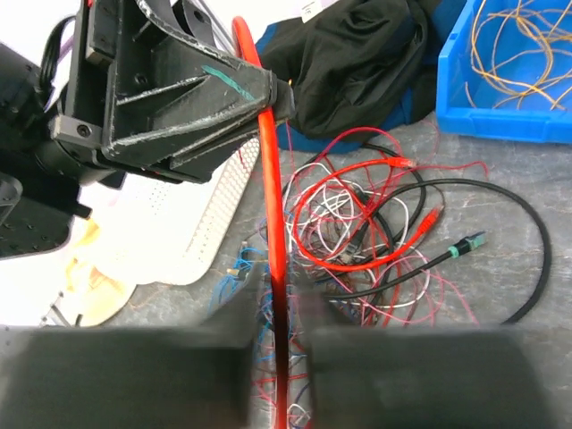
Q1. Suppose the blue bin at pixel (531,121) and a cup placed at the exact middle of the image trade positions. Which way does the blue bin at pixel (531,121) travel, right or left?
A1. Left.

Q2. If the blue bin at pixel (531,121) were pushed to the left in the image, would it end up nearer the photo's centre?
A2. Yes.

